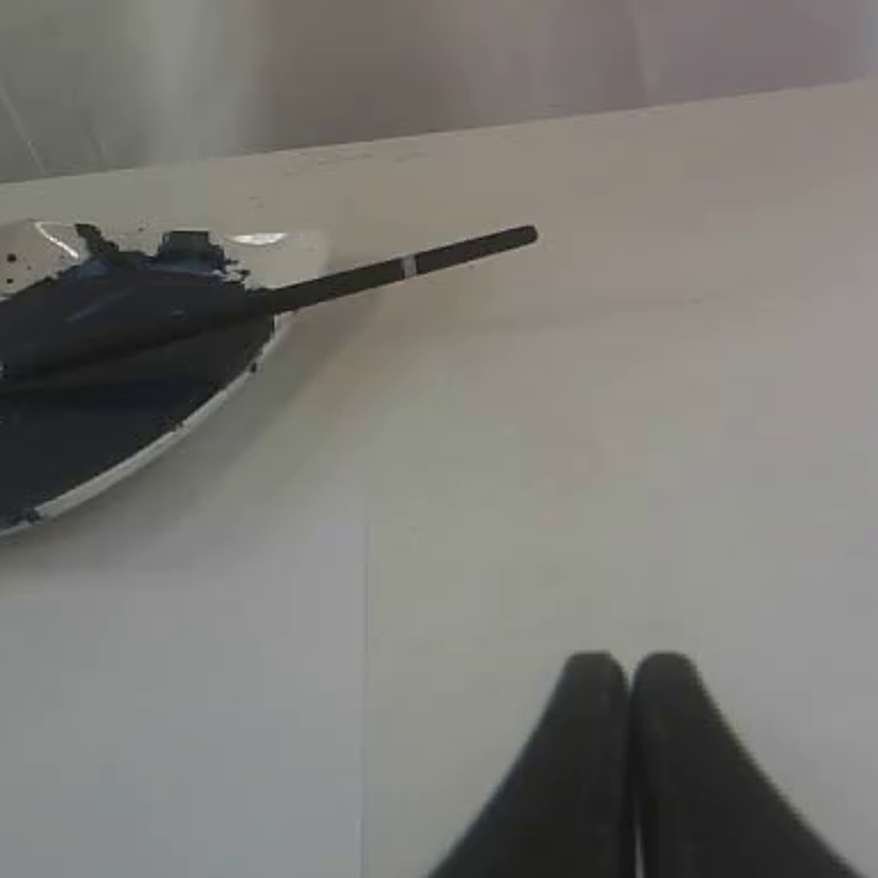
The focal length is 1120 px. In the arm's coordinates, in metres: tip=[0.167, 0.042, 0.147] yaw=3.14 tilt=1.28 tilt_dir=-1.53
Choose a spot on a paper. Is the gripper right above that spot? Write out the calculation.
Paper: pixel (108, 785)
Where the gripper would land: below the picture
Gap right in the picture: about -0.160 m
Gap up in the picture: about 0.122 m
Picture right, in the arm's axes = (cos(yaw), sin(yaw)) = (cos(3.14), sin(3.14)) = (-1.000, 0.002)
Picture up, in the arm's axes = (-sin(yaw), cos(yaw)) = (-0.002, -1.000)
Move = gap right * picture right + gap up * picture up = -0.160 * (-1.000, 0.002) + 0.122 * (-0.002, -1.000) = (0.160, -0.122) m
New position = tip + move = (0.167, 0.042) + (0.160, -0.122) = (0.327, -0.080) m
Length of the move = sqrt(0.160^2 + (-0.122)^2) = 0.201 m
Lined up (within 0.02 m)? 0.201 >= 0.02, so no
